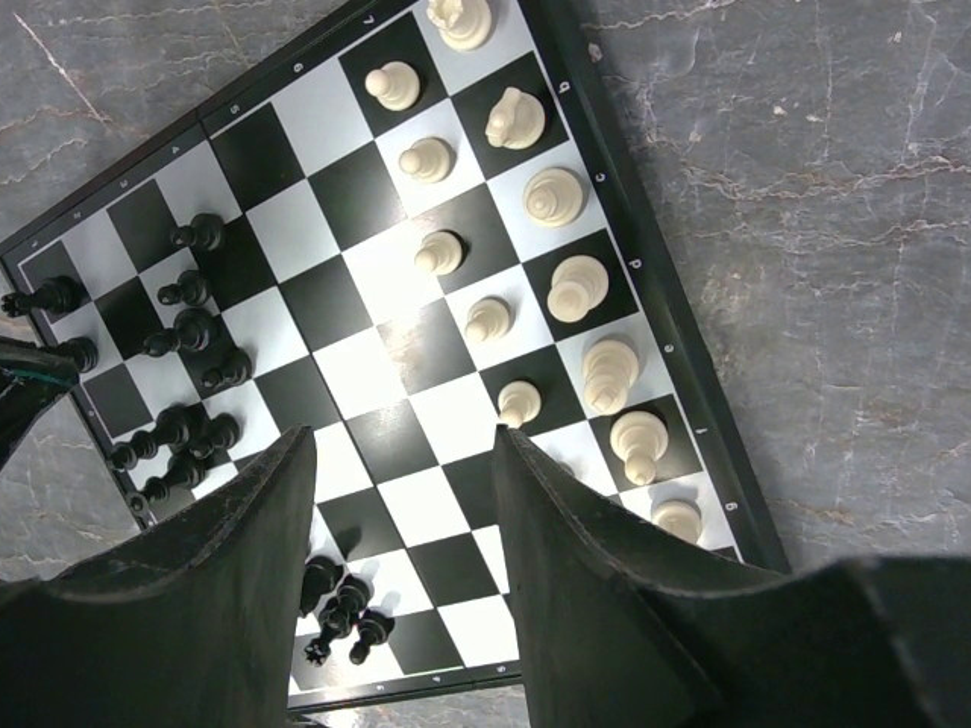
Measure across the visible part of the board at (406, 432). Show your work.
Actual size ≈ 27.9 cm
Endpoints: (257, 67), (508, 680)
Apparent size = √((508 - 257)² + (680 - 67)²) = 662 px
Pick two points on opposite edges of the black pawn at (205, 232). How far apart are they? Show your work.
Actual size ≈ 2.0 cm
Endpoints: (172, 232), (223, 232)
Apparent size = 223 - 172 = 51 px
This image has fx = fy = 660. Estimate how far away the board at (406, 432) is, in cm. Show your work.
Distance = focal length × actual size / apparent size = 660 × 27.9 / 662 = 27.8 cm
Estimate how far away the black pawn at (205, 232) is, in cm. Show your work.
Distance = focal length × actual size / apparent size = 660 × 2.0 / 51 = 25.9 cm
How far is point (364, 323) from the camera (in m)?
0.263
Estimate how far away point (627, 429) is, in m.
0.233
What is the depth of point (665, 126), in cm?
22.2
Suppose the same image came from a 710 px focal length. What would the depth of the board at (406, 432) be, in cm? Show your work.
Distance = focal length × actual size / apparent size = 710 × 27.9 / 662 = 29.9 cm
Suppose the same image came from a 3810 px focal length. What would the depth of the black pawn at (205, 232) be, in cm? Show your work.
Distance = focal length × actual size / apparent size = 3810 × 2.0 / 51 = 149.4 cm
